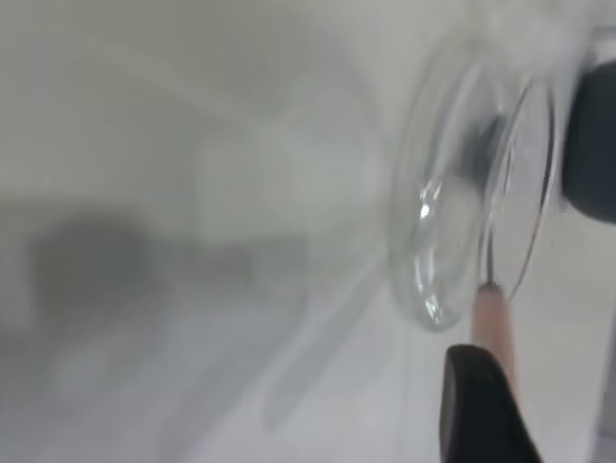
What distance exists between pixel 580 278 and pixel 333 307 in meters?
0.411

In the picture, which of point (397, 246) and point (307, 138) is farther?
point (397, 246)

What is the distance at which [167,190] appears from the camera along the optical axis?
0.115 metres

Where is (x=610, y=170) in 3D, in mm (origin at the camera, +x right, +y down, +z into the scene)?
(157, -31, 356)

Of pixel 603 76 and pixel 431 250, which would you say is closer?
pixel 431 250

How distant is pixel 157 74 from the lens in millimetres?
108

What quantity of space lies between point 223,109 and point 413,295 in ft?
0.389

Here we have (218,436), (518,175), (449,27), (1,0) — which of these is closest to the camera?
(1,0)

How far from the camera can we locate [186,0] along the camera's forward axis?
109 millimetres

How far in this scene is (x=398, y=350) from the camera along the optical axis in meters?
0.220

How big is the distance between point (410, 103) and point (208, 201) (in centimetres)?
8.4

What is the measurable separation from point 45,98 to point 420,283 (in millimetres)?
154

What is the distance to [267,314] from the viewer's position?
0.150 meters

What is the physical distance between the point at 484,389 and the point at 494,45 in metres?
0.165

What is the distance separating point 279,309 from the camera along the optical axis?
154 mm

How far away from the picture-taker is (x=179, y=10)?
0.109 metres

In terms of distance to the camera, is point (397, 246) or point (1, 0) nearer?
point (1, 0)

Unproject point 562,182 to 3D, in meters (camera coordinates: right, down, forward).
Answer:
(0.143, -0.028, 0.384)

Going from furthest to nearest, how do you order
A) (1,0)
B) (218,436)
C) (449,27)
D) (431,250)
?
(431,250) > (449,27) > (218,436) > (1,0)

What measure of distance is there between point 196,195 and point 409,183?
9.2 cm

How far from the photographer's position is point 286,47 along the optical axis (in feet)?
0.444

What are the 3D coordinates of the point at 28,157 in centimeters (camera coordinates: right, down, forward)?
(-3.7, -1.0, 9.2)

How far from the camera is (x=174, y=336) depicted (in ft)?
0.411
